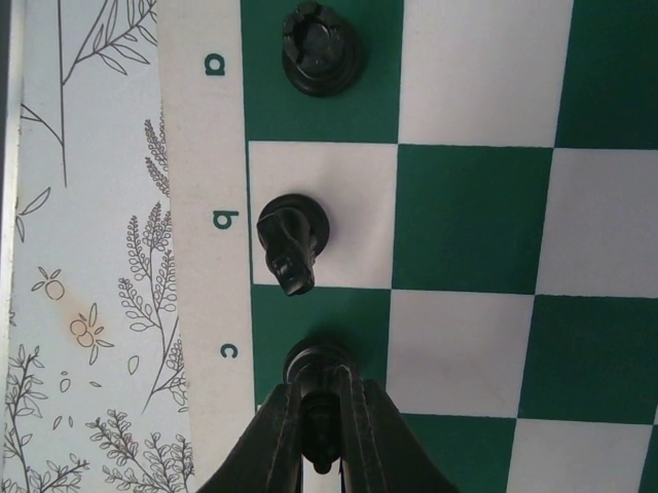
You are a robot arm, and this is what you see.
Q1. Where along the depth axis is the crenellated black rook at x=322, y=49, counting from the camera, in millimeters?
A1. 81 mm

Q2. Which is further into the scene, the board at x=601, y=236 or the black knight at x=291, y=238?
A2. the board

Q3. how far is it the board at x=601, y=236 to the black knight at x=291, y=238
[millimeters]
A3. 79 mm

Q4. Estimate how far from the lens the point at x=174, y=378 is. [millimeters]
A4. 129 mm

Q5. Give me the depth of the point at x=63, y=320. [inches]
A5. 5 in

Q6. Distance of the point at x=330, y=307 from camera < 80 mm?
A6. no

